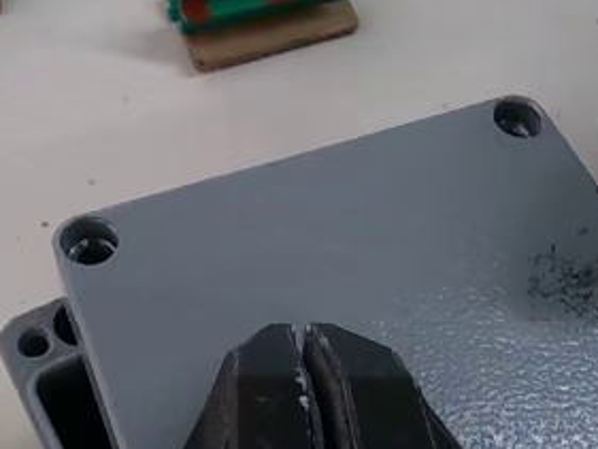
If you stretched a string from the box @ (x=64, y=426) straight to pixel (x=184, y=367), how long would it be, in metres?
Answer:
0.023 m
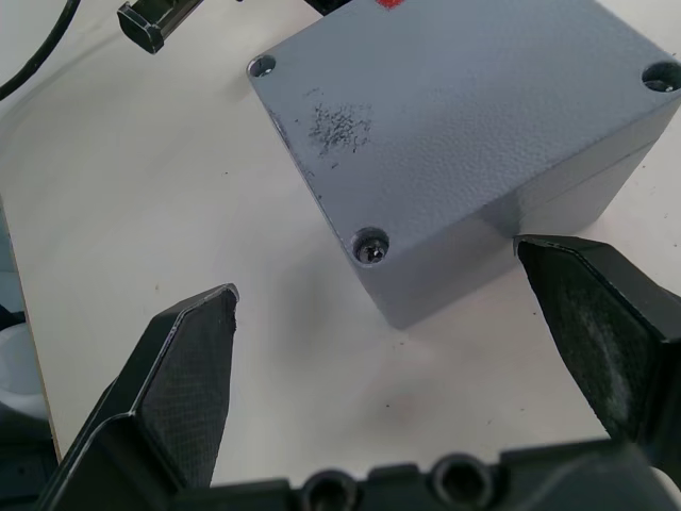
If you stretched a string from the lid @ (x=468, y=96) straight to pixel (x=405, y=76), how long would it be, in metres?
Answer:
0.016 m
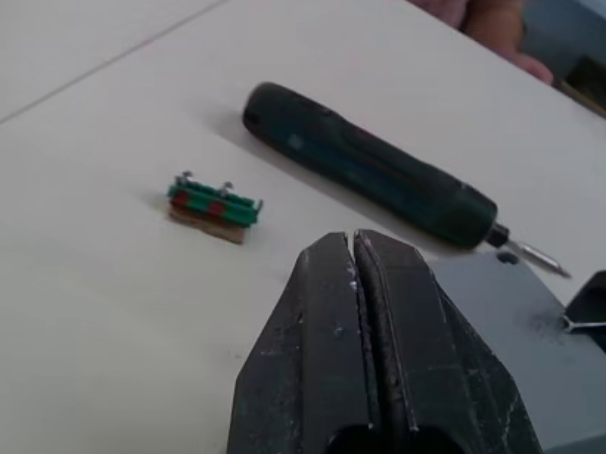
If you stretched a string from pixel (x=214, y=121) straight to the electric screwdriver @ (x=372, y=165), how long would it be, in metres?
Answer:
0.102 m
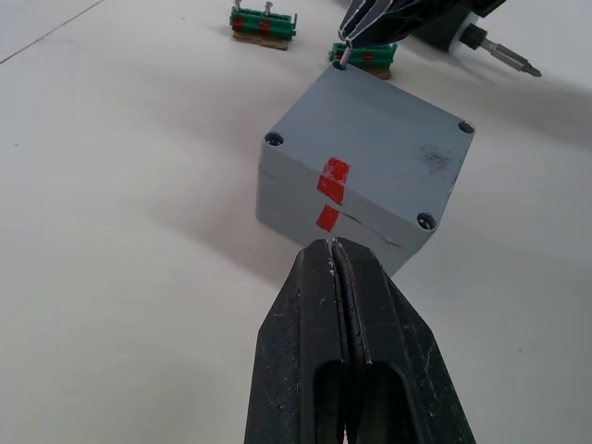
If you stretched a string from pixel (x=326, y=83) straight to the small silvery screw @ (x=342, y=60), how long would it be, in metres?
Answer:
0.020 m
